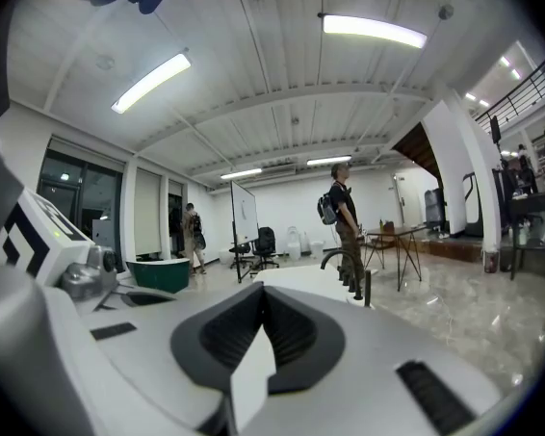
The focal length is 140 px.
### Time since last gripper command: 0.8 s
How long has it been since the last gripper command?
It has been 0.8 s since the last gripper command.

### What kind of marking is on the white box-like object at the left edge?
A black-and-white blocky pattern

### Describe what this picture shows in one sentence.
A wide-angle view from a gripper shows a bright white room with a shiny floor, two standing people, a whiteboard, an office chair and a table.

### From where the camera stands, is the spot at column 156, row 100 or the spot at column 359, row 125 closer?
The spot at column 156, row 100

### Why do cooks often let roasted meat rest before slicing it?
Resting helps the meat hold on to its juices when it is cut.

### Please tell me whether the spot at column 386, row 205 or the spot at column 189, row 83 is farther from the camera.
The spot at column 386, row 205

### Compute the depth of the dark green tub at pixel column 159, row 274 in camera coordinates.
192 cm

